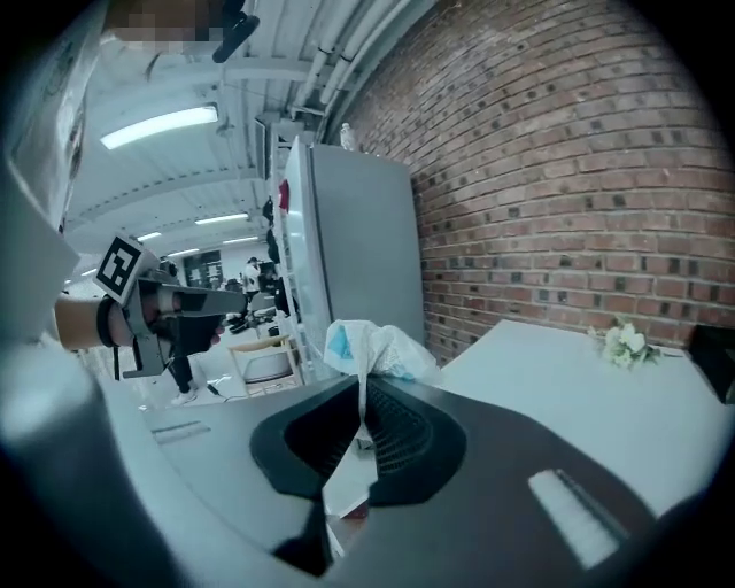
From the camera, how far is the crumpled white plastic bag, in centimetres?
10.5 cm or so.
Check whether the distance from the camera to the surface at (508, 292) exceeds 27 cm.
yes
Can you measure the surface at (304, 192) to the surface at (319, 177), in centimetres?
That's roughly 8.8 cm.
